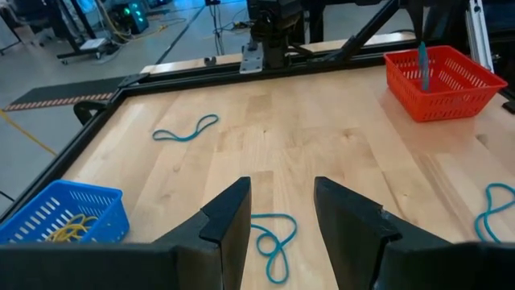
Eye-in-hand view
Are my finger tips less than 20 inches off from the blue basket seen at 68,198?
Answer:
Yes.
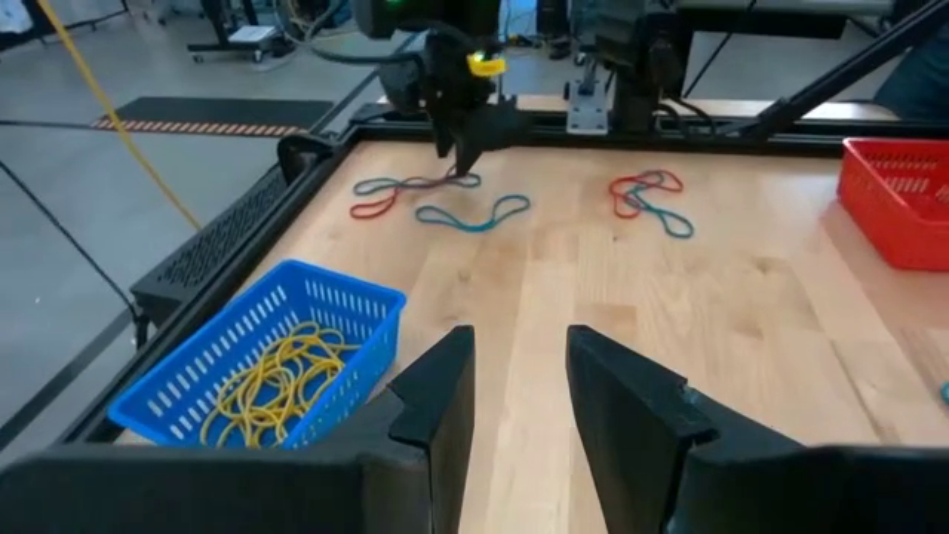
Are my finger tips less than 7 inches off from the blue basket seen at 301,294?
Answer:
No.
